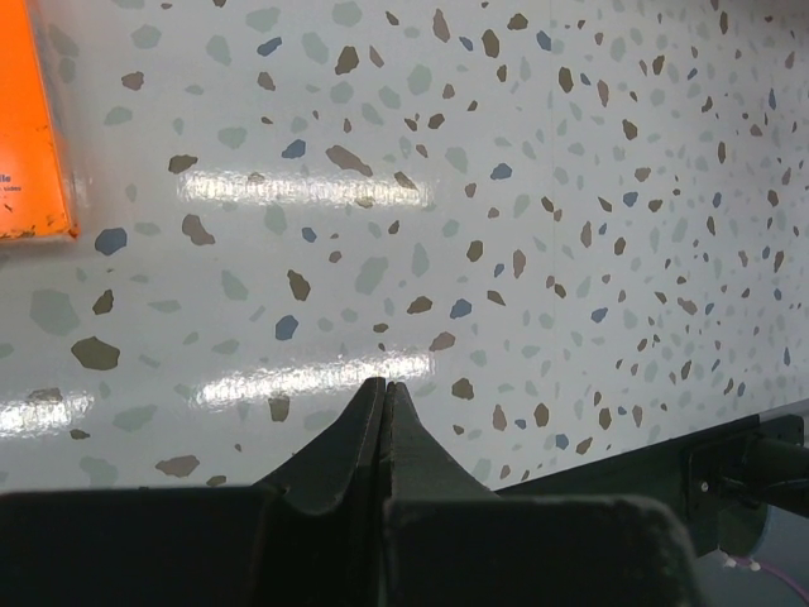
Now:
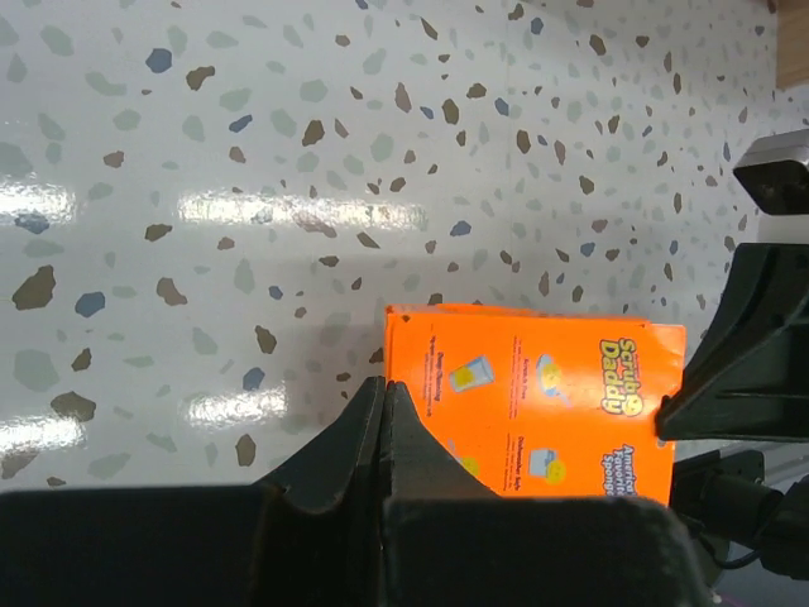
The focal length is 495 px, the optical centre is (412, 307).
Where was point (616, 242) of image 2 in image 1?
[659, 192]
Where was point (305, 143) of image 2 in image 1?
[338, 71]
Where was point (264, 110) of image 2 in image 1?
[295, 33]
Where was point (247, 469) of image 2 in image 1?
[280, 425]
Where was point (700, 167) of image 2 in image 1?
[745, 115]
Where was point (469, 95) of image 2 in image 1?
[510, 26]
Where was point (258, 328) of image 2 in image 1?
[291, 272]
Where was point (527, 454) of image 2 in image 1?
moved
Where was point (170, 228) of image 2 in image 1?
[195, 160]
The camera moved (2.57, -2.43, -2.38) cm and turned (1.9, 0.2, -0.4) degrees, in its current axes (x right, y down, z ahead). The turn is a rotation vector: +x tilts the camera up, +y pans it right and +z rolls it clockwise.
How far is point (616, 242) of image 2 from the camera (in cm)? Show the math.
Same point in image 1: (659, 192)
Lens distortion: small
Without the rotation = (659, 192) rotated by (-1.9, -0.2, 0.4) degrees = (656, 211)
Parallax in x = 656 - 616 = 40 px
Pixels from centre = 656 - 412 = 244 px
Depth = (focal length * move right - pixels from centre * move ahead) / parallax = (495 * 2.57 - 244 * (-2.38)) / 40 = (1272.15 - (-580.72)) / 40 = 1852.87 / 40 = 46.3 cm
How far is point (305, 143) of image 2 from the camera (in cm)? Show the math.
Same point in image 1: (338, 71)
Lens distortion: small
Without the rotation = (338, 71) rotated by (-1.9, -0.2, 0.4) degrees = (339, 90)
Parallax in y = 90 - 143 = -53 px
Pixels from centre = 90 - 307 = -217 px
Depth = (focal length * move down - pixels from centre * move ahead) / parallax = (495 * (-2.43) - (-217) * (-2.38)) / (-53) = (-1202.85 - 516.46) / (-53) = -1719.31 / (-53) = 32.4 cm
